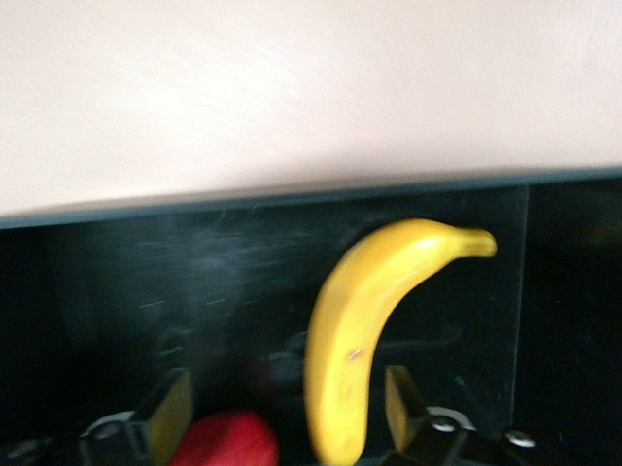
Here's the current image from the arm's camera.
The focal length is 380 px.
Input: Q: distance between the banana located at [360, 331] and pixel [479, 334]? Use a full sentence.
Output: The distance separating the banana located at [360, 331] and pixel [479, 334] is roughly 100 mm.
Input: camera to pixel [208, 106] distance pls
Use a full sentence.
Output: Relative to the camera, pixel [208, 106] sits at a depth of 213 mm.
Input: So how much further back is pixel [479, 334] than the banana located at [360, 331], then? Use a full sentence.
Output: Taking the banana located at [360, 331] as the reference, pixel [479, 334] is farther away by 44 mm.
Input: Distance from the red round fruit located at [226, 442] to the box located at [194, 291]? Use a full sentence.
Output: The estimated distance from the red round fruit located at [226, 442] to the box located at [194, 291] is 94 mm.
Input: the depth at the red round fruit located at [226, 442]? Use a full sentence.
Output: From the viewpoint of this photo, the red round fruit located at [226, 442] is 228 mm away.
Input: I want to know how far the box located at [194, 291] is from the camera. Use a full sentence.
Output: The box located at [194, 291] lies at roughly 241 mm from the camera.
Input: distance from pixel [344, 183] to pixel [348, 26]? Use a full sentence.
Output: distance from pixel [344, 183] to pixel [348, 26] is roughly 86 mm
